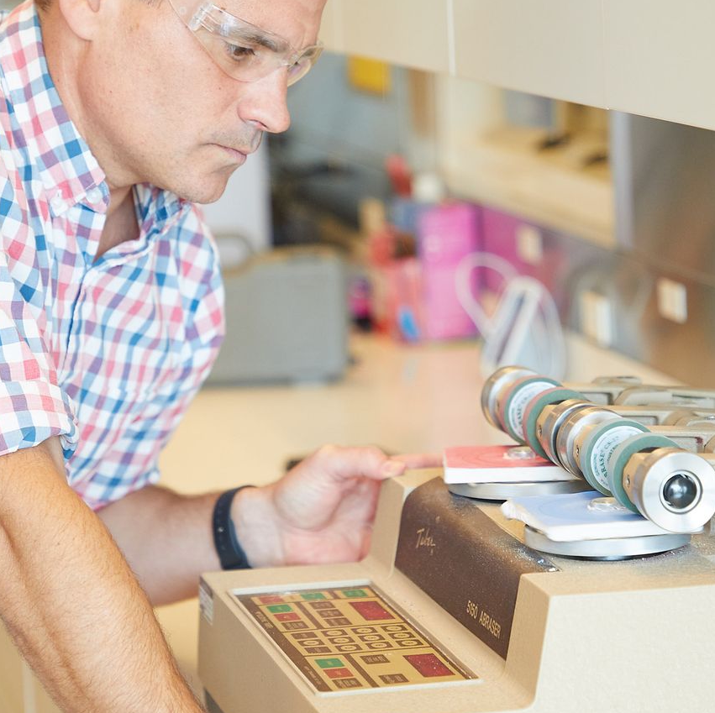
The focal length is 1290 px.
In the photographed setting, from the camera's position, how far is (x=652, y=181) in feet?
6.93

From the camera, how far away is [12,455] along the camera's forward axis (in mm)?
962

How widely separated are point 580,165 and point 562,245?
0.18m

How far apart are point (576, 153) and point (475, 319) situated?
50cm

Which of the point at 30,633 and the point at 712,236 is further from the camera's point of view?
the point at 712,236

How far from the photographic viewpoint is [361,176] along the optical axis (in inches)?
149

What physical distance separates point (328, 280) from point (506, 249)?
418mm

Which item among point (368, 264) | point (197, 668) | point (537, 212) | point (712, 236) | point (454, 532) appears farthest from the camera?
point (368, 264)

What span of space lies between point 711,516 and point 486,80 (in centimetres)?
57

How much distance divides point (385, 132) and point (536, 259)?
1.04 metres

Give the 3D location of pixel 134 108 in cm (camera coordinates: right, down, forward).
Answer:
(-20, -23, 117)

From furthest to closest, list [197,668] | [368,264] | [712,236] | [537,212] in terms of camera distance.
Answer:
1. [368,264]
2. [537,212]
3. [712,236]
4. [197,668]

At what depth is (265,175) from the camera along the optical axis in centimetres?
351

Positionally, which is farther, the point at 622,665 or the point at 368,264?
the point at 368,264

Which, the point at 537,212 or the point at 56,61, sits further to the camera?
the point at 537,212

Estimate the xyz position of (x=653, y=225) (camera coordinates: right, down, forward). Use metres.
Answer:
(0.49, -0.22, 2.13)

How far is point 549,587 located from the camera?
87 cm

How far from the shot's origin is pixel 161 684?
3.10ft

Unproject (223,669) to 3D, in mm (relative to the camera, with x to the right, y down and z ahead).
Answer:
(-120, 280, 1156)

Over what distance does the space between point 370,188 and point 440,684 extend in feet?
9.50

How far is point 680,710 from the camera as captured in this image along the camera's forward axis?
88 centimetres

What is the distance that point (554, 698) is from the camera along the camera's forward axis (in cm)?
86

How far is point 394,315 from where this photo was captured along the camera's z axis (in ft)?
10.5
